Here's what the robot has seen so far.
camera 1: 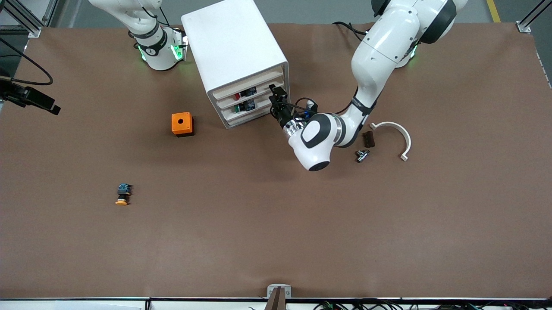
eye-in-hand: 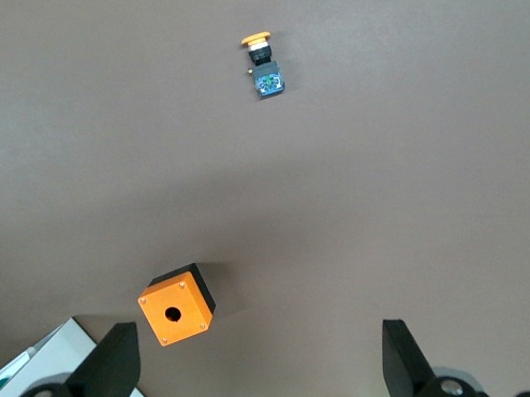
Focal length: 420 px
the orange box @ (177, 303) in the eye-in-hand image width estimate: 89 millimetres
